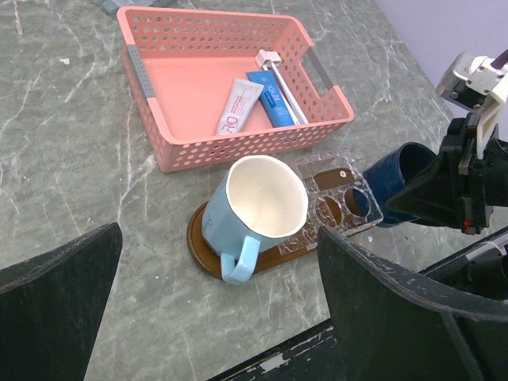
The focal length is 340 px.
The remaining forward travel before the fingers are even with the navy mug at 397,168 is 19 cm.
The remaining forward travel before the fingers are even with the white tube at 245,93 is 37 cm.
The remaining forward travel before the fingers are even with the light-blue mug at 263,204 is 13 cm.
The remaining forward travel before the fingers are even with the pink basket at 191,48 is 42 cm.
In this image, the navy mug at 397,168 sits on the gripper's right.
The pink basket at 191,48 is positioned to the gripper's left.
